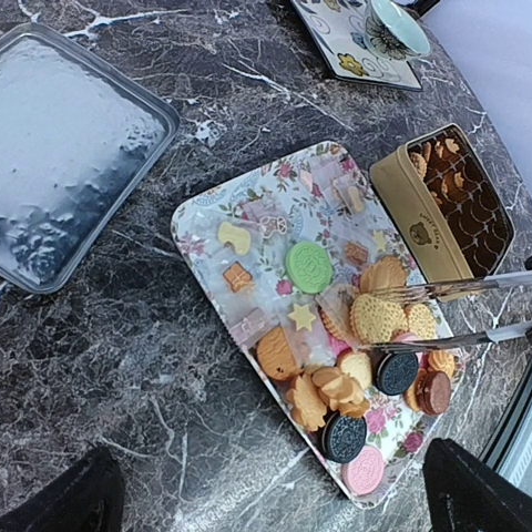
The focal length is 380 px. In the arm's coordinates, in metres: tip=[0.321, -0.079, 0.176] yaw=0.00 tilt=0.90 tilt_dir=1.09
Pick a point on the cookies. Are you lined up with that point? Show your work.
Cookies: pixel (372, 317)
Where the gripper would land if lowered vertically: (148, 426)
Offset right in the picture ≈ 0.171 m
Offset up in the picture ≈ 0.084 m
Picture right, in the arm's axes = (cos(yaw), sin(yaw)) = (cos(0.00), sin(0.00)) = (1.000, 0.000)
Picture up, in the arm's axes = (-sin(yaw), cos(yaw)) = (0.000, 1.000)
Move = offset right × picture right + offset up × picture up = 0.171 × (1.000, 0.000) + 0.084 × (0.000, 1.000) = (0.171, 0.084) m
Goal = tip + move = (0.321, -0.079) + (0.171, 0.084) = (0.492, 0.005) m
Distance to move = √(0.171² + 0.084²) = 0.191 m
Lined up (within 0.02 m)? 0.191 ≥ 0.02, so no
